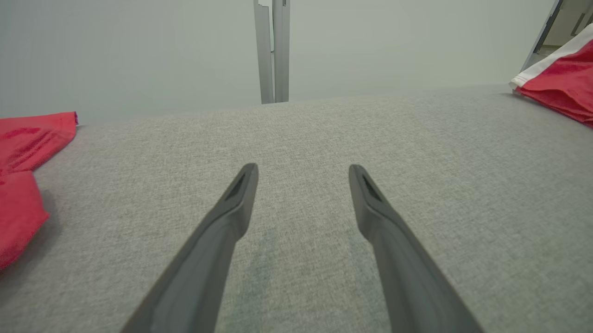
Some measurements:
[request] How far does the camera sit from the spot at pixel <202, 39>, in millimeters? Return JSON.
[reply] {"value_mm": 477}
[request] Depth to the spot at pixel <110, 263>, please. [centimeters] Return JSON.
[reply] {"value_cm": 10.8}
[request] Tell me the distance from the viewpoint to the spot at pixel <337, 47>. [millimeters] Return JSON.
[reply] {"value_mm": 581}
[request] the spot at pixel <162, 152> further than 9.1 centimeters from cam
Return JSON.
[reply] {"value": true}
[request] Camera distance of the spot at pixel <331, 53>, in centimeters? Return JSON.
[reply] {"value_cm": 58.4}
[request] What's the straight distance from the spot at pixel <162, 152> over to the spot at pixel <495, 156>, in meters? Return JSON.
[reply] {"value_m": 0.284}
